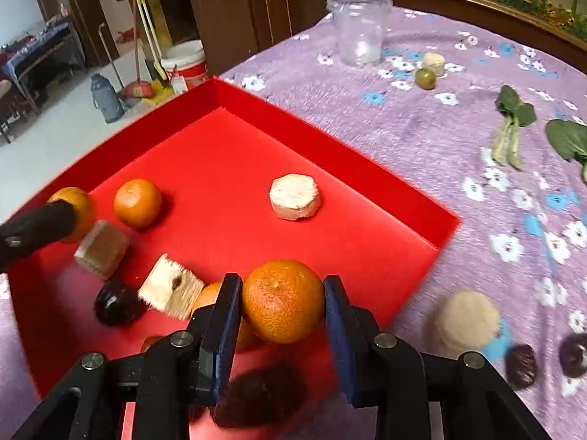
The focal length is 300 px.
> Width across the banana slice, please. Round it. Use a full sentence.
The breadth of the banana slice is about 3 centimetres.
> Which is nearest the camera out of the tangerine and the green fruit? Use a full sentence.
Looking at the tangerine and the green fruit, what sits nearer the lens is the tangerine.
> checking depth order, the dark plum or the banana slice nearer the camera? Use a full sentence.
Of the two, the dark plum and the banana slice, the one nearest the camera is the dark plum.
